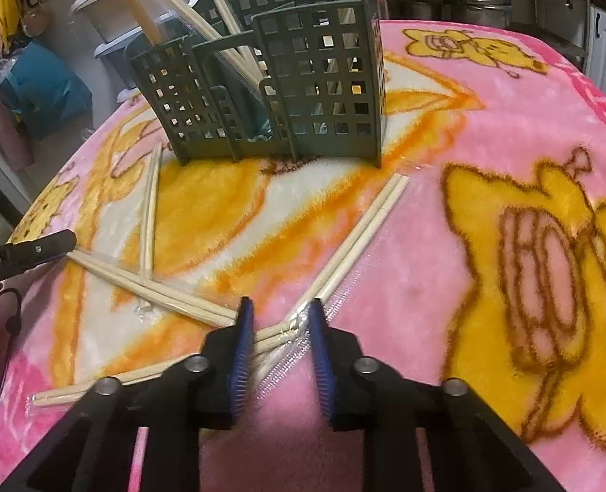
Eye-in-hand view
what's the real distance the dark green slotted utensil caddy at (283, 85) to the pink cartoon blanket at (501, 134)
About 165mm
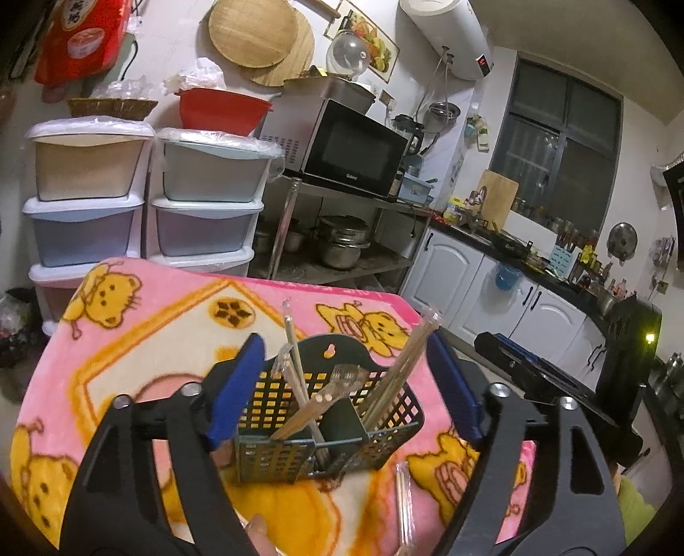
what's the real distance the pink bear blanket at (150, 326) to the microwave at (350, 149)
About 765mm
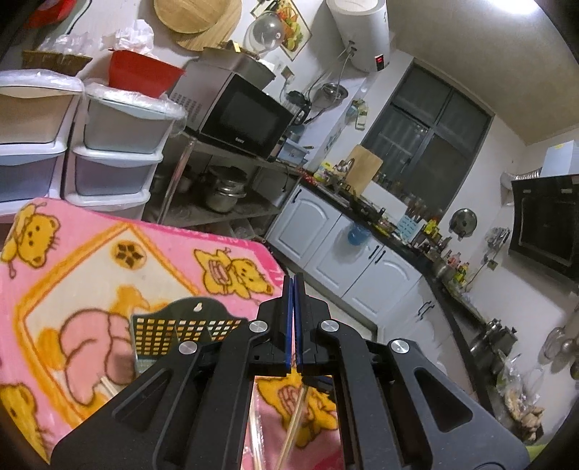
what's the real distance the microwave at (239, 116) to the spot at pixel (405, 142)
About 1983mm
